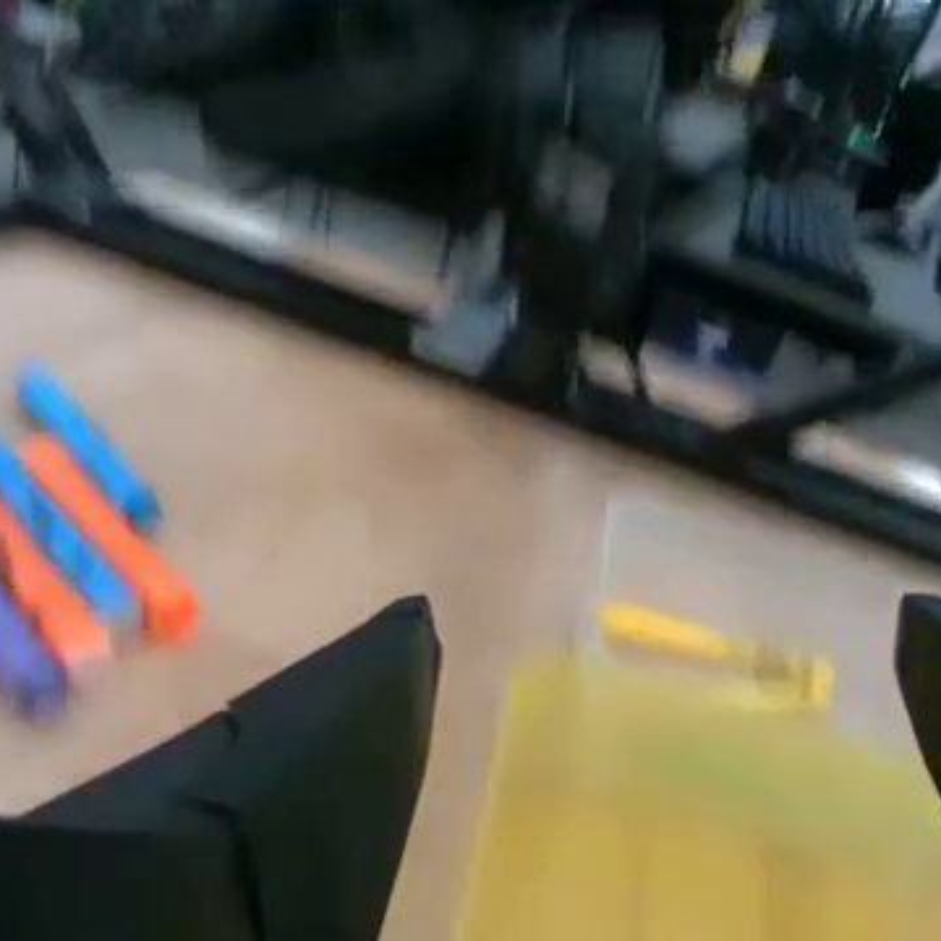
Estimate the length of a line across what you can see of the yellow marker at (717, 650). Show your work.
Physical size ≈ 12.7 cm
Endpoints: (603, 613), (831, 688)
Size in the image = √((831 - 603)² + (688 - 613)²) = 240 px
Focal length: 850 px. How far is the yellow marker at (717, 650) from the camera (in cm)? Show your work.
Distance from the camera = focal length · physical size / size in the image = 850 · 12.7 / 240 = 45.0 cm
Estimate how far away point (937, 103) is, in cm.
340.0
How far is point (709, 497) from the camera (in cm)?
57.2
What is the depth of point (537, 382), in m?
0.581
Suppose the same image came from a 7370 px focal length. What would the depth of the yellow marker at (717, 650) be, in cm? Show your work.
Distance from the camera = focal length · physical size / size in the image = 7370 · 12.7 / 240 = 390.0 cm
